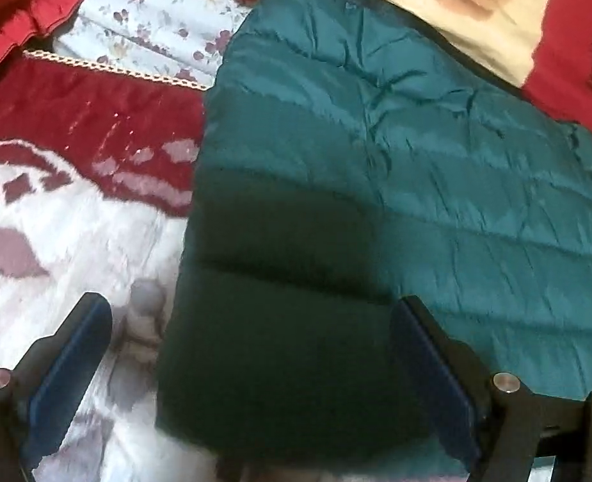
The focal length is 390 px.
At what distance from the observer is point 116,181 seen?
23.6cm

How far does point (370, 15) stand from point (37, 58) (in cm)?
27.7

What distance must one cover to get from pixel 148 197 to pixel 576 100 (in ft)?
1.305

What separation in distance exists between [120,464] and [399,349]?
13.2cm

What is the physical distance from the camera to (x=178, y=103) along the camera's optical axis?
293 mm

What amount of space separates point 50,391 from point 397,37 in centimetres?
21.9

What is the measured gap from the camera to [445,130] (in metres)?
0.188

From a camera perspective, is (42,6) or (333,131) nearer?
(333,131)

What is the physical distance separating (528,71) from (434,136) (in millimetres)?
203

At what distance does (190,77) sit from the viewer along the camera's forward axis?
1.012 feet

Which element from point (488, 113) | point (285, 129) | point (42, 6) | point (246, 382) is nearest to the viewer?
point (246, 382)

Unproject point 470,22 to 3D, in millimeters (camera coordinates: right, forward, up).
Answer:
(154, 274, 178)

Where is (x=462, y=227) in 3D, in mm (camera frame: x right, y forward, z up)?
(76, 168, 5)

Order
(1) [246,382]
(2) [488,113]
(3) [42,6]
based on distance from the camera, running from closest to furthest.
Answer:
(1) [246,382], (2) [488,113], (3) [42,6]

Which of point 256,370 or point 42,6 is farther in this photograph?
point 42,6

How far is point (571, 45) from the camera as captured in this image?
0.281 meters

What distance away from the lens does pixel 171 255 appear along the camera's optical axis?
0.214m

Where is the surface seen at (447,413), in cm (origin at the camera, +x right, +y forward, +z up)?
(3.5, 7.9, -3.9)

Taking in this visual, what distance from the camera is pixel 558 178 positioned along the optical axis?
0.606 feet

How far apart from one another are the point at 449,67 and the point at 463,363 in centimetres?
18.1

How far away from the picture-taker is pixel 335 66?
190 mm

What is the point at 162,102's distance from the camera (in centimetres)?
28.9
